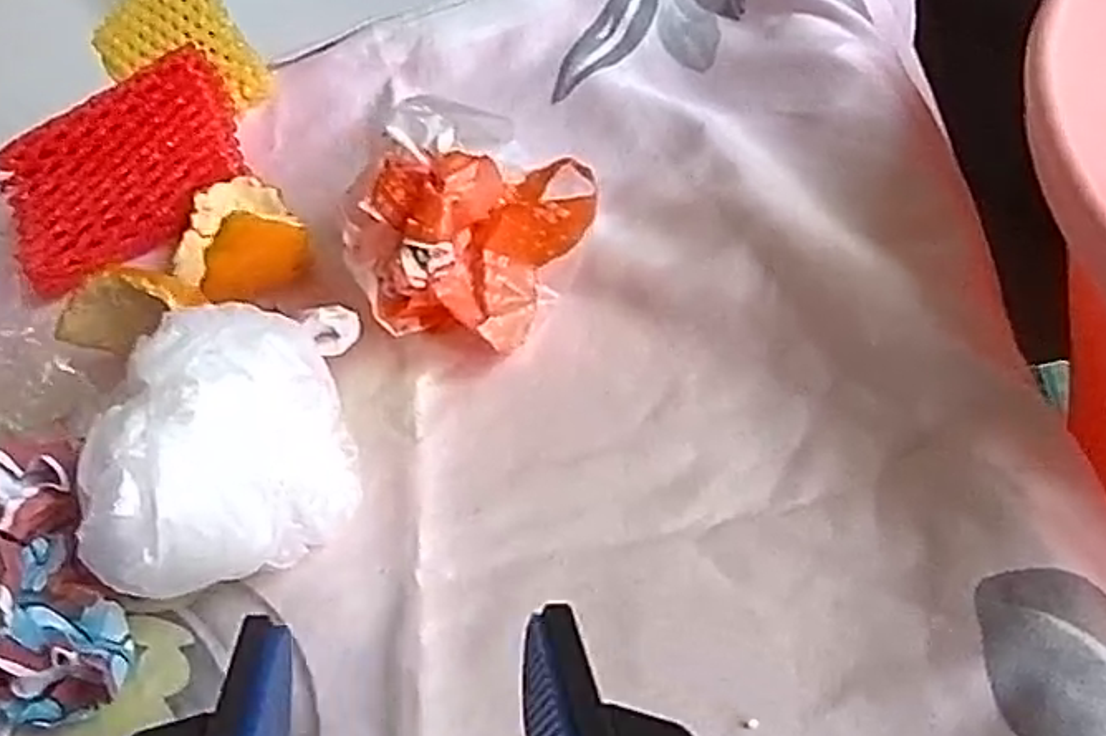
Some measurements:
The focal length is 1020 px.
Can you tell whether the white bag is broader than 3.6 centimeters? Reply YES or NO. YES
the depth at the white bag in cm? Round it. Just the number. 19
